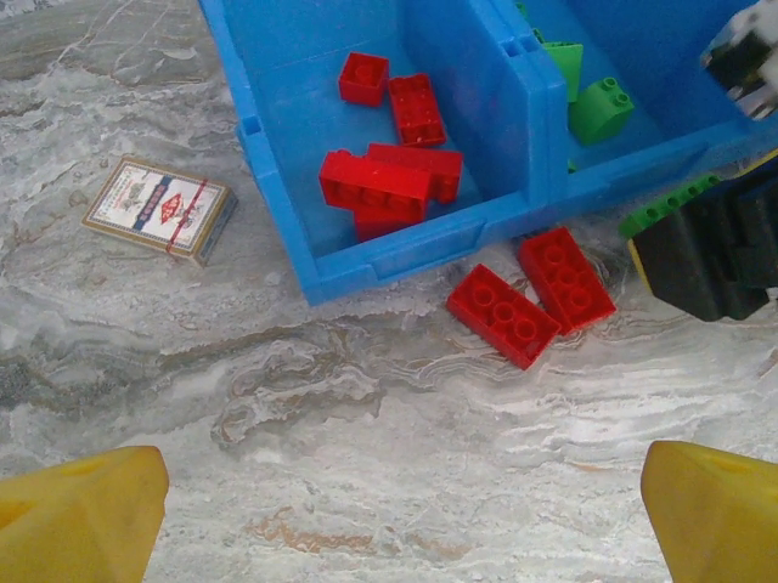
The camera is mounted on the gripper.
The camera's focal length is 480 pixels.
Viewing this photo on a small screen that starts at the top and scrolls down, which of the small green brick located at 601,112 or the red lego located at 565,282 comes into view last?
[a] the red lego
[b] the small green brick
[a]
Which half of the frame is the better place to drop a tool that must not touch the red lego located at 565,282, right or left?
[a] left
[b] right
[a]
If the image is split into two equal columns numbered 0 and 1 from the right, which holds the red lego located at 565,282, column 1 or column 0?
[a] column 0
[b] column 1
[a]
